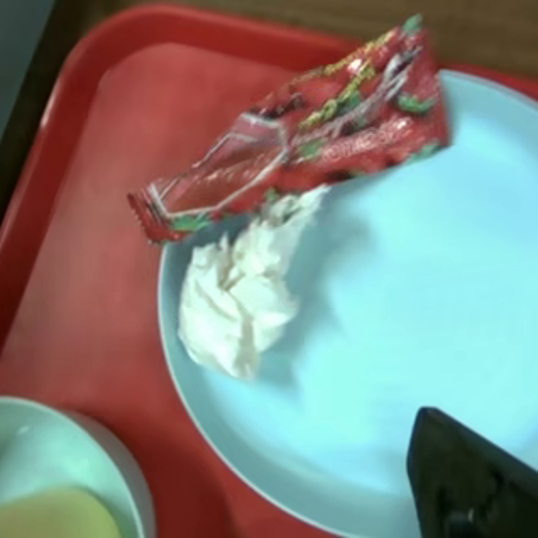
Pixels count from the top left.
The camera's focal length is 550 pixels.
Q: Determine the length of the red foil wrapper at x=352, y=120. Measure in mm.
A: 133 mm
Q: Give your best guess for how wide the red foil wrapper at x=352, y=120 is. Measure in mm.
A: 41 mm
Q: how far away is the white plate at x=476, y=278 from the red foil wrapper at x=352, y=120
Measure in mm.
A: 82 mm
